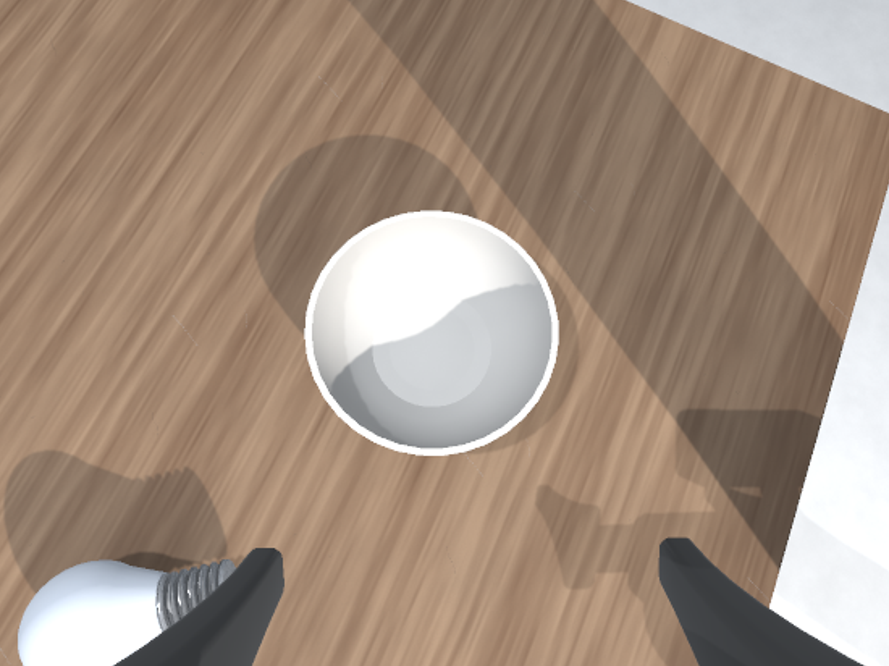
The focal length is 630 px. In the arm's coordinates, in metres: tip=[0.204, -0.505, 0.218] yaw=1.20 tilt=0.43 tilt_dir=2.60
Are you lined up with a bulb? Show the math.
Bulb: at (105, 616)
Spot straight below the gripper: (440, 522)
Gap right in the picture ~ -0.130 m
Gap up in the picture ~ -0.030 m
Picture right, in the arm's axes = (cos(yaw), sin(yaw)) = (cos(1.20), sin(1.20)) = (0.362, 0.932)
Picture up, in the arm's axes = (-sin(yaw), cos(yaw)) = (-0.932, 0.362)
Move = gap right * picture right + gap up * picture up = -0.130 * (0.362, 0.932) + (-0.030) * (-0.932, 0.362) = (-0.019, -0.132) m
Goal = tip + move = (0.204, -0.505) + (-0.019, -0.132) = (0.185, -0.637) m
Length of the move = sqrt((-0.019)**2 + (-0.132)**2) = 0.133 m
Lined up (within 0.02 m)? 0.133 >= 0.02, so no
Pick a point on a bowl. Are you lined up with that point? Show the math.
Bowl: at (432, 333)
Spot straight below the gripper: (440, 522)
Gap right in the picture ~ -0.003 m
Gap up in the picture ~ 0.092 m
Picture right, in the arm's axes = (cos(yaw), sin(yaw)) = (cos(1.20), sin(1.20)) = (0.362, 0.932)
Picture up, in the arm's axes = (-sin(yaw), cos(yaw)) = (-0.932, 0.362)
Move = gap right * picture right + gap up * picture up = -0.003 * (0.362, 0.932) + 0.092 * (-0.932, 0.362) = (-0.087, 0.031) m
Goal = tip + move = (0.204, -0.505) + (-0.087, 0.031) = (0.117, -0.474) m
Length of the move = sqrt((-0.087)**2 + 0.031**2) = 0.092 m
Lined up (within 0.02 m)? 0.092 >= 0.02, so no
